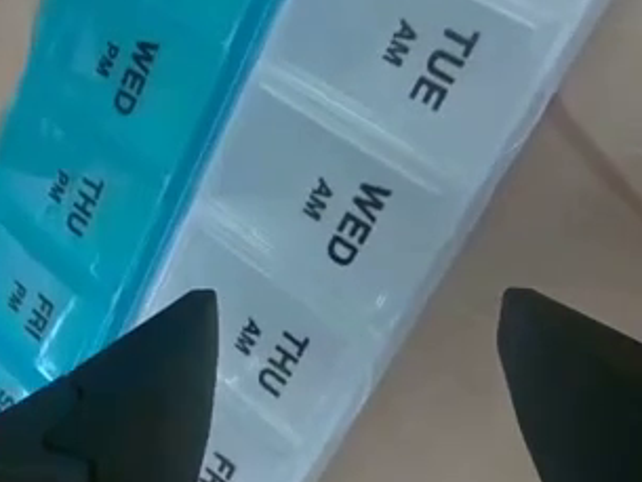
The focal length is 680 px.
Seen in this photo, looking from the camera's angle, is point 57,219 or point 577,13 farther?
point 57,219

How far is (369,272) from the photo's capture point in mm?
105

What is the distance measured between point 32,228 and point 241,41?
0.199 ft

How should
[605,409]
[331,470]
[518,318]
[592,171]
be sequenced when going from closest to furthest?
[605,409]
[518,318]
[592,171]
[331,470]

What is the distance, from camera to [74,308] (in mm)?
131

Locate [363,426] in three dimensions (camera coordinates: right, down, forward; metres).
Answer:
(0.009, 0.039, 0.149)

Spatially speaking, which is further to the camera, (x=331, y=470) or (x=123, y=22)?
(x=331, y=470)

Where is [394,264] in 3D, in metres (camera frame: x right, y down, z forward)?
(0.011, 0.003, 0.103)

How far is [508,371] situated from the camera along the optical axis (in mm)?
103

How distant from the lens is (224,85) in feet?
0.35

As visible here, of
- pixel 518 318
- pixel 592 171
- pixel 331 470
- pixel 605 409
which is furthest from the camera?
pixel 331 470

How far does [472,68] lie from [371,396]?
0.08m

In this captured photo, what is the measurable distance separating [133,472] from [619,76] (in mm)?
100

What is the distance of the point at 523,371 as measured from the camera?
98 mm

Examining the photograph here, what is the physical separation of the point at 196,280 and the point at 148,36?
0.04m

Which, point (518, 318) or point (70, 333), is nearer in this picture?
point (518, 318)

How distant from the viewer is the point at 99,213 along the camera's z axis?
12.4 centimetres

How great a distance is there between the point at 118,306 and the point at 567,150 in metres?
0.09

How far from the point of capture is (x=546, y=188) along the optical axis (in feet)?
0.41

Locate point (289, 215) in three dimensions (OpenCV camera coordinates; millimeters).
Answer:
(-5, -4, 108)

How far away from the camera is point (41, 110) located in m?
0.13

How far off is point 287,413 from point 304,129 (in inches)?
1.86

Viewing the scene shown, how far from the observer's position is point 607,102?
119 millimetres
